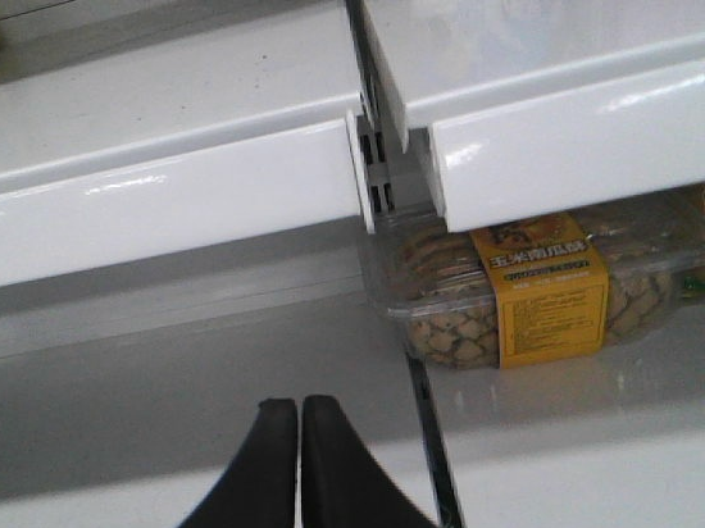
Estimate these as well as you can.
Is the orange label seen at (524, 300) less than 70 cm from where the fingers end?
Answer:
yes
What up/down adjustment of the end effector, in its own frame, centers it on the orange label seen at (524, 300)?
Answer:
9.3 cm down
